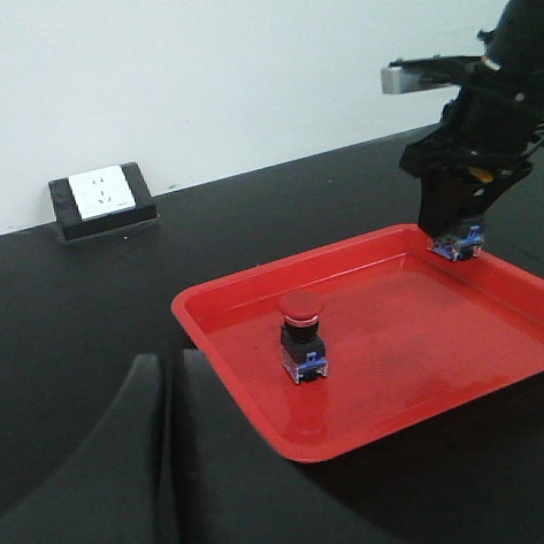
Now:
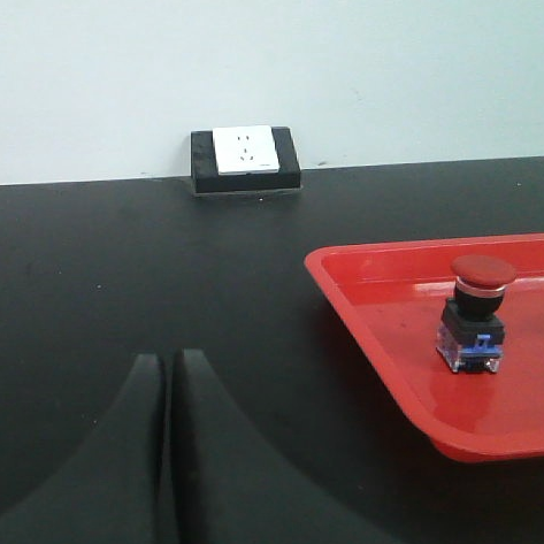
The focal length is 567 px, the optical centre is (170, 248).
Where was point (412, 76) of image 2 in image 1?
[231, 100]
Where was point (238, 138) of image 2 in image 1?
[93, 182]
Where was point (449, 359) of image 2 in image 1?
[291, 373]
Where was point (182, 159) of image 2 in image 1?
[45, 209]
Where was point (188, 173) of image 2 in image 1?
[53, 220]
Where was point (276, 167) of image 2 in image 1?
[132, 204]
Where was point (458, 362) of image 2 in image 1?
[298, 375]
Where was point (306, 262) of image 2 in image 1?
[173, 309]
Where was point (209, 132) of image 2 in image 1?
[65, 180]
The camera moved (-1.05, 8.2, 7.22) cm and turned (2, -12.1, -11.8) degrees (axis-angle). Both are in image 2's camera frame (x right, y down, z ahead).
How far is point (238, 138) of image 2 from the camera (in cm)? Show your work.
In image 1: (93, 182)
Lens distortion: small
Without the rotation = (93, 182) rotated by (-2, 12.1, 11.8) degrees = (226, 200)
Disparity in y = 200 − 138 = 62 px
Pixels from centre = 200 − 248 = -48 px
Depth = (focal length × move down − pixels from centre × move ahead) ÷ disparity = (567 × 8.2 − (-48) × 7.22) ÷ 62 = (4649.4 − (-346.56)) ÷ 62 = 4995.96 ÷ 62 = 80.6 cm
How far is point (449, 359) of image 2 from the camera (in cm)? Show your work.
In image 1: (291, 373)
Lens distortion: small
Without the rotation = (291, 373) rotated by (-2, 12.1, 11.8) degrees = (392, 440)
Disparity in y = 440 − 359 = 81 px
Pixels from centre = 440 − 248 = 192 px
Depth = (focal length × move down − pixels from centre × move ahead) ÷ disparity = (567 × 8.2 − 192 × 7.22) ÷ 81 = (4649.4 − 1386.24) ÷ 81 = 3263.16 ÷ 81 = 40.3 cm
